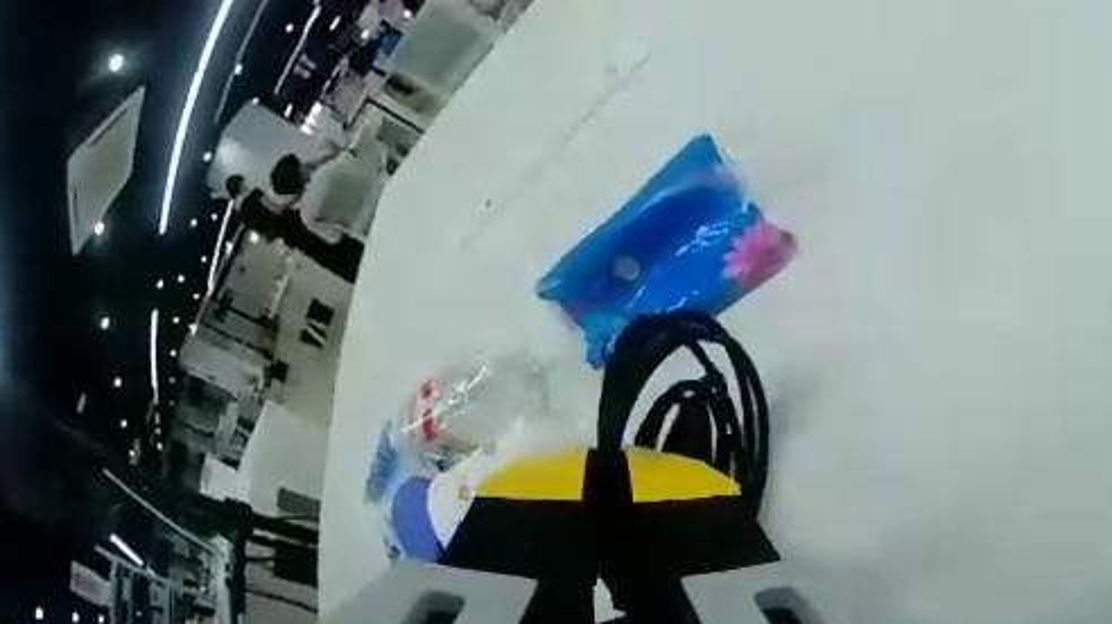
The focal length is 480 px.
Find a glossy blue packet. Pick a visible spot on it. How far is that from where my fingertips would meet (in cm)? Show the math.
Where the fingertips would meet: at (644, 439), depth ≈ 12.8 cm
Glossy blue packet: at (665, 249), depth ≈ 25.5 cm
Forward = object depth - fingertip depth = 25.5 - 12.8 = 12.7 cm
Right of the fingertips ≈ 2.1 cm
Down from the fingertips ≈ -5.3 cm
Total distance = √(forward² + right² + down²) = √(12.7² + 2.1² + (-5.3)²) = 13.9 cm
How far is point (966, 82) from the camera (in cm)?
17.3
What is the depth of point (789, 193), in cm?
23.4
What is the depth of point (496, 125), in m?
0.656
